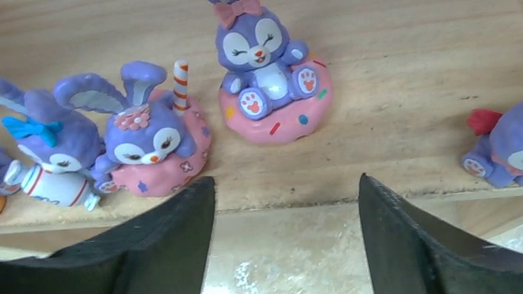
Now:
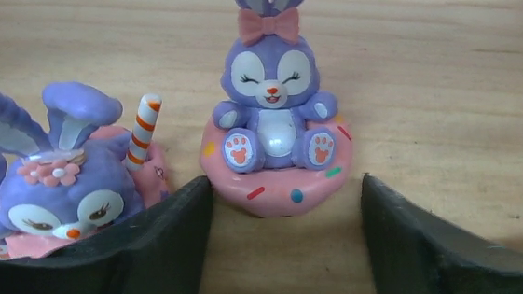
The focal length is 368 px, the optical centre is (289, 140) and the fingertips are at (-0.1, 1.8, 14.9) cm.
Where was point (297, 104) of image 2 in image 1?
[279, 56]
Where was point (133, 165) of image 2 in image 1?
[179, 112]
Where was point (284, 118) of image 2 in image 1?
[273, 69]
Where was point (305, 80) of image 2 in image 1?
[278, 37]
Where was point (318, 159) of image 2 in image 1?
[308, 88]
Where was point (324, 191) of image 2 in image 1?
[322, 109]
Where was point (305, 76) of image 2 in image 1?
[277, 34]
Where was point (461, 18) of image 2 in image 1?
out of view
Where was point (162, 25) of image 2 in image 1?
[173, 3]
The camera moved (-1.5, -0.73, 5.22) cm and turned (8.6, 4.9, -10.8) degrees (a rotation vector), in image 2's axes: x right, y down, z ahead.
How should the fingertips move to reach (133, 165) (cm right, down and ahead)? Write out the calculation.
In image 1: (179, 112)
Lens distortion: small
Without the rotation = (179, 112) rotated by (-8.6, -4.9, 10.8) degrees = (147, 143)
Disparity in y = 143 − 165 = -22 px
Pixels from centre = 143 − 140 = 3 px
Depth = (focal length × move down − pixels from centre × move ahead) / disparity = (368 × (-0.73) − 3 × 5.22) / (-22) = (-268.64 − 15.66) / (-22) = -284.3 / (-22) = 12.9 cm
Right of the camera = (x − centre x) × depth / focal length = (133 − 289) × 12.9 / 368 = -5.5 cm
Down from the camera = (y − centre y) × depth / focal length = (165 − 140) × 12.9 / 368 = 0.9 cm
Offset = (right, down, depth) − fingertips = (-5.5, 0.9, 12.9) − (-0.1, 1.8, 14.9) = (-5.4, -0.9, -2.0) cm
Between the fingers? no
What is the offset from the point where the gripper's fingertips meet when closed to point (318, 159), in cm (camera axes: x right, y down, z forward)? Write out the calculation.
In image 1: (308, 88)
Lens distortion: small
Without the rotation = (308, 88) rotated by (-8.6, -4.9, 10.8) degrees = (281, 145)
Disparity in x = 281 − 318 = -37 px
Pixels from centre = 281 − 289 = -8 px
Depth = (focal length × move right − pixels from centre × move ahead) / disparity = (368 × (-1.5) − (-8) × 5.22) / (-37) = (-552 − (-41.76)) / (-37) = -510.24 / (-37) = 13.8 cm
Right of the camera = (x − centre x) × depth / focal length = (318 − 289) × 13.8 / 368 = 1.1 cm
Down from the camera = (y − centre y) × depth / focal length = (159 − 140) × 13.8 / 368 = 0.7 cm
Offset = (right, down, depth) − fingertips = (1.1, 0.7, 13.8) − (-0.1, 1.8, 14.9) = (1.2, -1.1, -1.1) cm
Between the fingers? maybe
